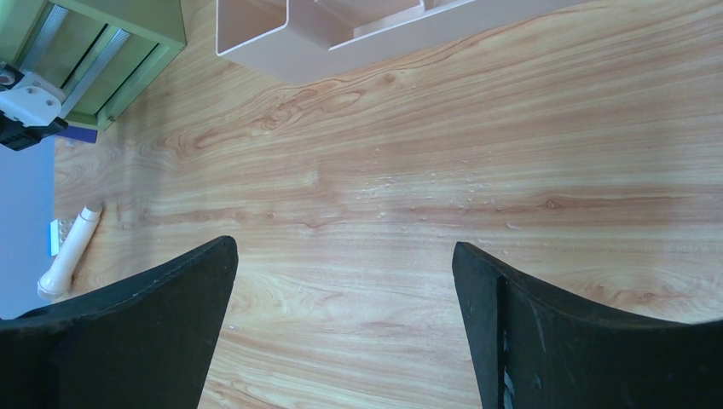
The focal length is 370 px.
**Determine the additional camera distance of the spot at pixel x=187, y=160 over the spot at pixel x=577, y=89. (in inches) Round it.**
10 inches.

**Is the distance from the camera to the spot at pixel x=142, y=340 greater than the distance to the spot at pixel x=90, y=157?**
No.

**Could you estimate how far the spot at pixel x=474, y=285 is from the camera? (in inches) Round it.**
5 inches.

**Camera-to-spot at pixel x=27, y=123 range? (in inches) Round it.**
18 inches.

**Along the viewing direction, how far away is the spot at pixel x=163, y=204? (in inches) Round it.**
20 inches.

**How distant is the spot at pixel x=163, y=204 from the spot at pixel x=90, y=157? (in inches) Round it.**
11 inches.

